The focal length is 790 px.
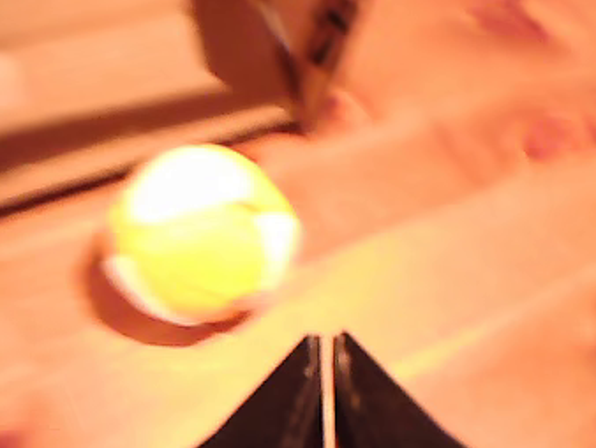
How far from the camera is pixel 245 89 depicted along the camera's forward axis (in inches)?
12.24

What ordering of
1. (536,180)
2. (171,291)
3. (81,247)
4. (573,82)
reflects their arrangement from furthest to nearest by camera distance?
(573,82) → (536,180) → (81,247) → (171,291)

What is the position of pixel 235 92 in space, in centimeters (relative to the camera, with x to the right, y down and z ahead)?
(-2.5, -5.2, 30.9)

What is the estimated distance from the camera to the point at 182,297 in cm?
24.0

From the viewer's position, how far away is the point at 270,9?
0.315m

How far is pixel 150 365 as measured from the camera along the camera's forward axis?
253 millimetres

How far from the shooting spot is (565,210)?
33.6 centimetres

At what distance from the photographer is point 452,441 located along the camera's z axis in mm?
93

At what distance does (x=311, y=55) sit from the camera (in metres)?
0.302

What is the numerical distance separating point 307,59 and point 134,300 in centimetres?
11.4

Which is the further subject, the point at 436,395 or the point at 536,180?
the point at 536,180

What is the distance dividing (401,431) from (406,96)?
0.899ft

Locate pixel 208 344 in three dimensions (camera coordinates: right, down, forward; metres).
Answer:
(-0.029, 0.039, 0.262)

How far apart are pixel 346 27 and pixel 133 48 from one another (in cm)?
8.0

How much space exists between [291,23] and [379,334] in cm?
12.3

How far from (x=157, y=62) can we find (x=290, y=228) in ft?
0.289

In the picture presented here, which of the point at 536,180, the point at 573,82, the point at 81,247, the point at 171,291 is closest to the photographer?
the point at 171,291

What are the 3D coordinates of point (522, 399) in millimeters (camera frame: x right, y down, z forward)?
(77, 60, 279)

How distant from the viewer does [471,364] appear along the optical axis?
28.2cm

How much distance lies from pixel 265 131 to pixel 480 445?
143mm

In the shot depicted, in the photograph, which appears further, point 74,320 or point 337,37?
point 337,37

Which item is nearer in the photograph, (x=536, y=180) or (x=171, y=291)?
(x=171, y=291)

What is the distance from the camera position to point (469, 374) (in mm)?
279
